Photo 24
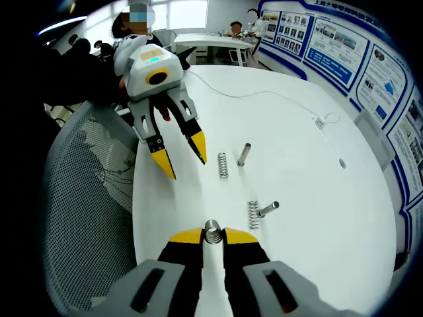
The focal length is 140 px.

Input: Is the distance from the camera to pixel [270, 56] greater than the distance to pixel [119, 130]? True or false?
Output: True.
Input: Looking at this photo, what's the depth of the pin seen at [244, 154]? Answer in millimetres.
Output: Roughly 253 millimeters.
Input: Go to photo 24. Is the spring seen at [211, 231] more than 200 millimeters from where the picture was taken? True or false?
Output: False.
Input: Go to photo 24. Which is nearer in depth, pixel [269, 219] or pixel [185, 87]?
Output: Pixel [185, 87].
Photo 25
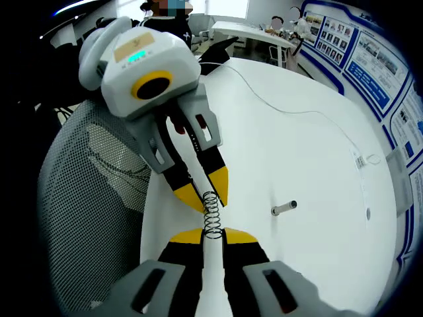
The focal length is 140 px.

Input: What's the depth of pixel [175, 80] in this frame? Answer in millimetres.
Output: Roughly 78 millimeters.
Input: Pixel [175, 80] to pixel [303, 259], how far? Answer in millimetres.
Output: Roughly 312 millimeters.
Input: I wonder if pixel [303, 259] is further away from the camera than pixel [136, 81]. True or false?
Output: True.
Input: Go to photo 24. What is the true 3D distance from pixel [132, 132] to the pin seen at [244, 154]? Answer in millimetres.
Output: Roughly 261 millimeters.
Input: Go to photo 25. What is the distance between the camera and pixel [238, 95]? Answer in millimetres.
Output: Roughly 352 millimeters.
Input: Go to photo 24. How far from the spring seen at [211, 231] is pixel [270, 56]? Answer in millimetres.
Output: Roughly 4105 millimeters.
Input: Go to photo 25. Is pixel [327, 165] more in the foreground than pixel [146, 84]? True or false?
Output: False.
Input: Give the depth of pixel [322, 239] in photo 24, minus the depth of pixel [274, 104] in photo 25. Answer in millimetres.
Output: -150 millimeters.
